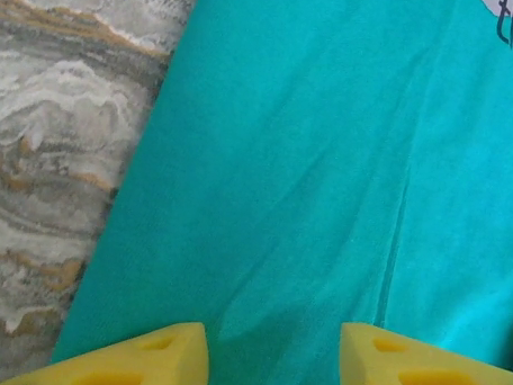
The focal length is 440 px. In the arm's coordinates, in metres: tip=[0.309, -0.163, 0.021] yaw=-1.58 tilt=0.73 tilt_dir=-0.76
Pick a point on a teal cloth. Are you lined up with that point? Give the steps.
Teal cloth: pixel (350, 158)
Where the gripper would land if lowered straight down: (242, 333)
Offset right in the image ≈ 0.033 m
Offset up in the image ≈ 0.043 m
Image right, in the arm's axes = (cos(yaw), sin(yaw)) = (cos(-1.58), sin(-1.58)) = (-0.009, -1.000)
Image up, in the arm's axes = (-sin(yaw), cos(yaw)) = (1.000, -0.009)
Move = offset right × image right + offset up × image up = 0.033 × (-0.009, -1.000) + 0.043 × (1.000, -0.009) = (0.043, -0.033) m
Target = tip + move = (0.309, -0.163) + (0.043, -0.033) = (0.352, -0.196) m
Length of the move = √(0.043² + (-0.033)²) = 0.054 m
Lined up (within 0.02 m)? 0.054 ≥ 0.02, so no
